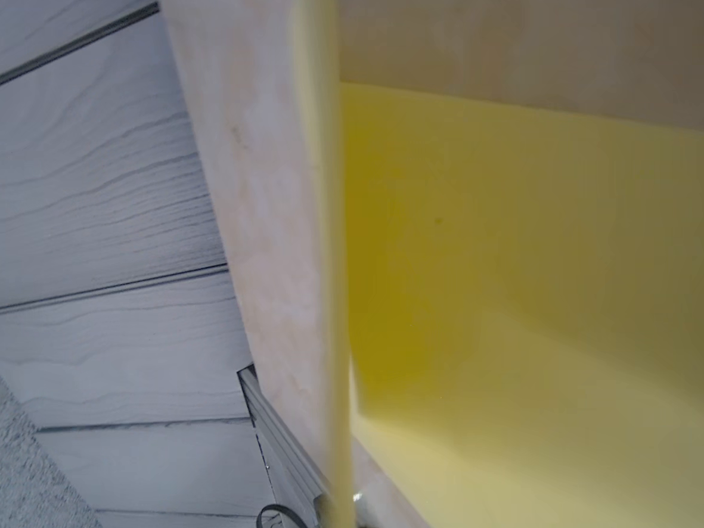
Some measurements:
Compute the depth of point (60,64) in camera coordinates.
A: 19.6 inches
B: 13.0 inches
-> B
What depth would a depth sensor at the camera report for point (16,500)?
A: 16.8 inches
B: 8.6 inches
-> A
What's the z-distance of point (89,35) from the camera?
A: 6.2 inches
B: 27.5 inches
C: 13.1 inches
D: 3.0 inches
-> C
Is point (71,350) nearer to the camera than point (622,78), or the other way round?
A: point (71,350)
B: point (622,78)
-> B
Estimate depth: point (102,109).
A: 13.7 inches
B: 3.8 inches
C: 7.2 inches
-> A
